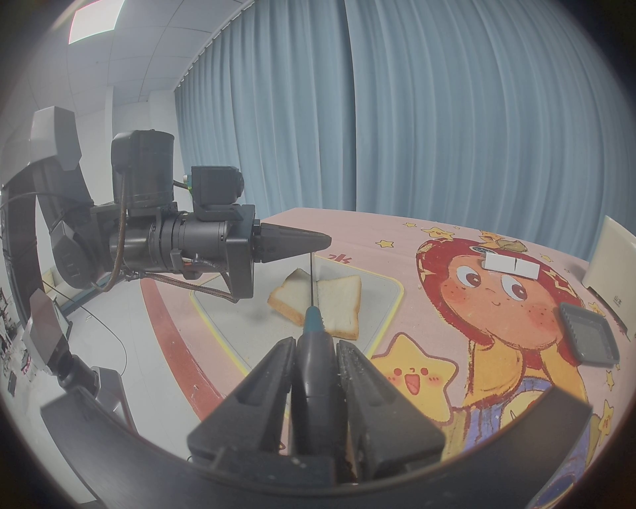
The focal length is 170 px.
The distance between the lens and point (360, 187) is 96 centimetres.
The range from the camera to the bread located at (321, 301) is 18 centimetres.
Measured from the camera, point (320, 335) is 9 centimetres away.
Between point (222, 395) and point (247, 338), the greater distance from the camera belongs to point (247, 338).
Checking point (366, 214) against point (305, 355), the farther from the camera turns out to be point (366, 214).
